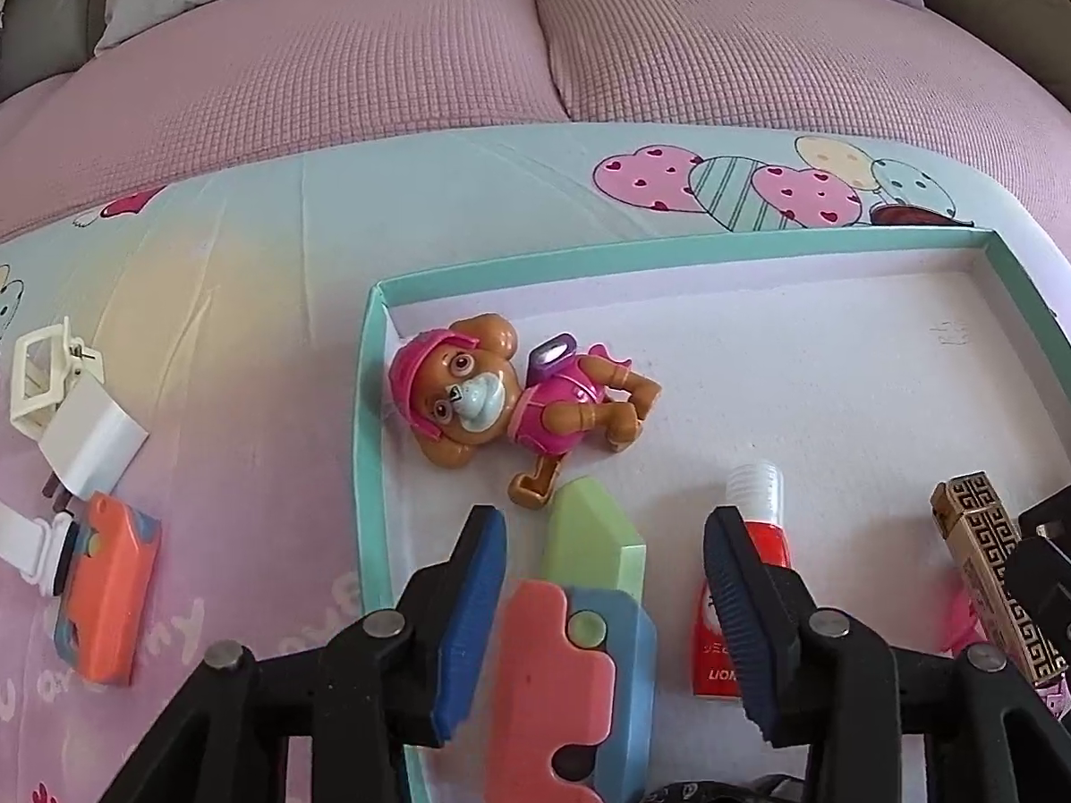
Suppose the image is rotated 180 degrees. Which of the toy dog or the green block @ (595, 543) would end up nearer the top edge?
the green block
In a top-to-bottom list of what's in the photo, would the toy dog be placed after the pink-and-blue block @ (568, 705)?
no
